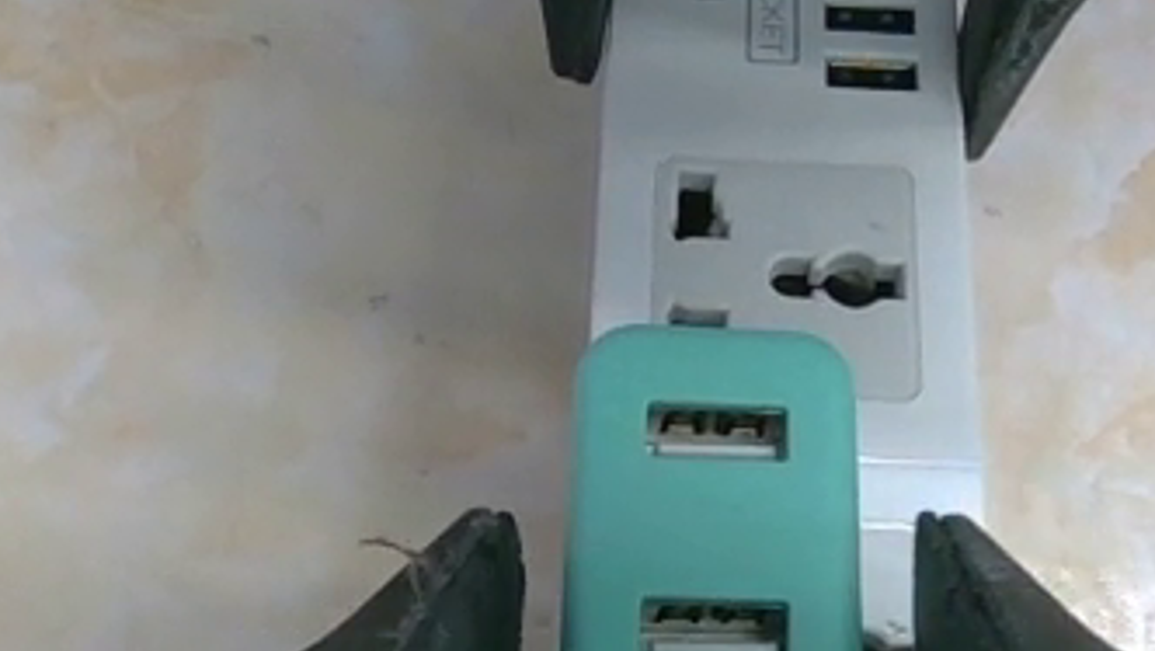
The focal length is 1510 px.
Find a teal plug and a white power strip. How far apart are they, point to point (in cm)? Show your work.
Teal plug: at (714, 534), depth ≈ 12.9 cm
White power strip: at (777, 130), depth ≈ 20.0 cm
Difference in the image plane ≈ 4.6 cm
Depth difference = 20.0 - 12.9 = 7.1 cm
Straight-line distance = √(difference in the image plane² + depth difference²) = √(4.6² + 7.1²) = 8.5 cm
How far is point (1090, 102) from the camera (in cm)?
24.2
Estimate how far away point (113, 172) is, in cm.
22.6
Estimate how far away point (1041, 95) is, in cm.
24.2
